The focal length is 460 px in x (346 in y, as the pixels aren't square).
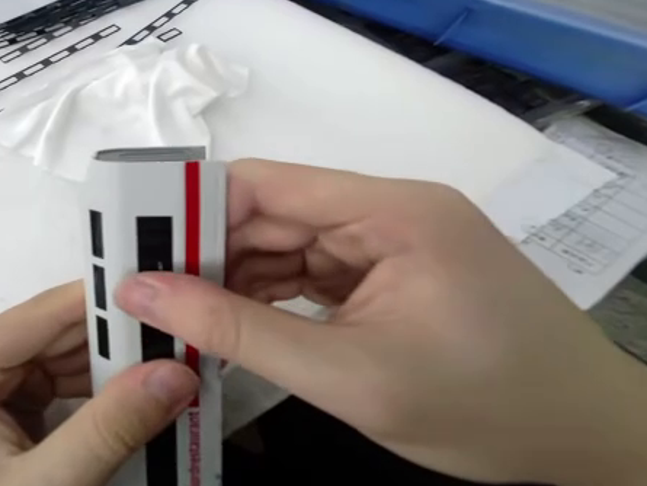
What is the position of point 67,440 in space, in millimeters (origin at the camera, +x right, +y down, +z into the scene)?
(-66, 72, 127)

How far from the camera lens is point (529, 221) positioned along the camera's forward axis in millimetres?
318

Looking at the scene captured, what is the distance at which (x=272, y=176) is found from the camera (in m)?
0.12

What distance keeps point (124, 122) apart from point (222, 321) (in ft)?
0.61

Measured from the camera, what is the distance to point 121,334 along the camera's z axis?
0.14m

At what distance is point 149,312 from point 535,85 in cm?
45.5

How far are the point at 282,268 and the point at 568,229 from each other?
329mm

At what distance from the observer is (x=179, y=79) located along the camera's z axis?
0.24 metres

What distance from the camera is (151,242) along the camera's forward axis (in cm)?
12.4

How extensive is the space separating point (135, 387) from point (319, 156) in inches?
7.38

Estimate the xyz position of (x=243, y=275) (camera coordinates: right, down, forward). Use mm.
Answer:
(-23, 14, 155)

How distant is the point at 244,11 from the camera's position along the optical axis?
30.0 centimetres

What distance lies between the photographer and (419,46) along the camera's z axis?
46.6 centimetres

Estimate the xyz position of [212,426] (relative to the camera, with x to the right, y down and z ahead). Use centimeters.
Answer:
(-3.5, 7.6, 16.6)

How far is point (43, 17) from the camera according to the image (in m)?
0.24

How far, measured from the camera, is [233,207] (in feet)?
0.42
